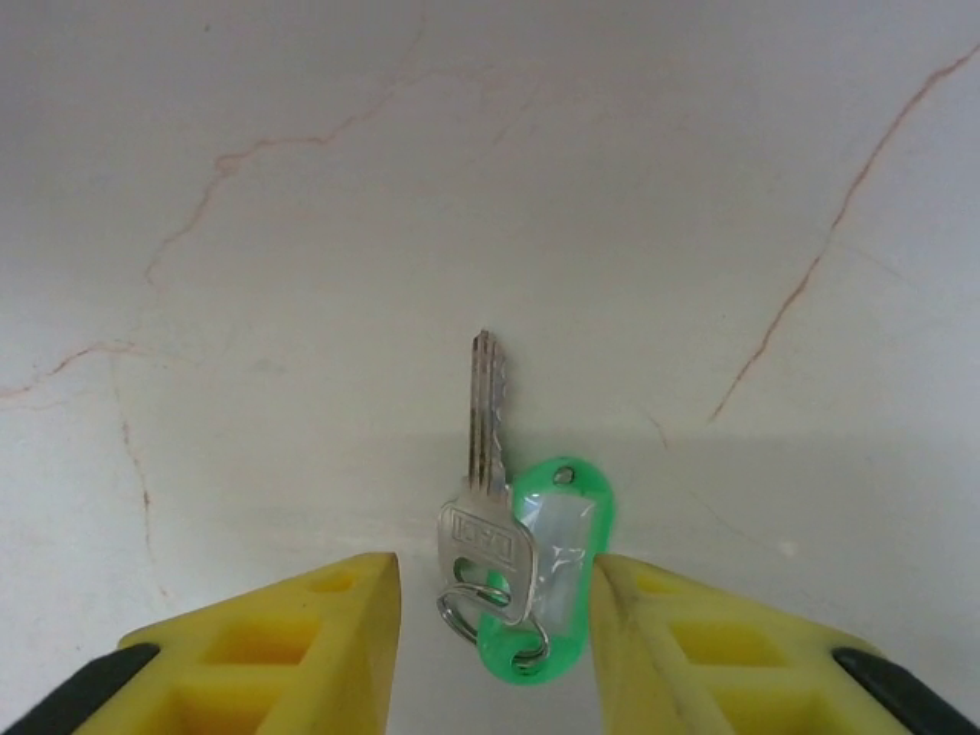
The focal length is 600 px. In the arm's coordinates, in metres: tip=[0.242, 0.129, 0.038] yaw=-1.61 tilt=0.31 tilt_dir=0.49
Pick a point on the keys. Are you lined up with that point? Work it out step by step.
Keys: at (487, 536)
Spot straight below the gripper: (511, 528)
Offset right in the picture ≈ -0.005 m
Offset up in the picture ≈ -0.003 m
Picture right, in the arm's axes = (cos(yaw), sin(yaw)) = (cos(-1.61), sin(-1.61)) = (-0.039, -0.999)
Picture up, in the arm's axes = (-sin(yaw), cos(yaw)) = (0.999, -0.039)
Move = offset right × picture right + offset up × picture up = -0.005 × (-0.039, -0.999) + (-0.003) × (0.999, -0.039) = (-0.003, 0.005) m
Goal = tip + move = (0.242, 0.129) + (-0.003, 0.005) = (0.239, 0.134) m
Length of the move = √((-0.003)² + 0.005²) = 0.006 m
Lined up (within 0.02 m)? 0.006 < 0.02, so yes
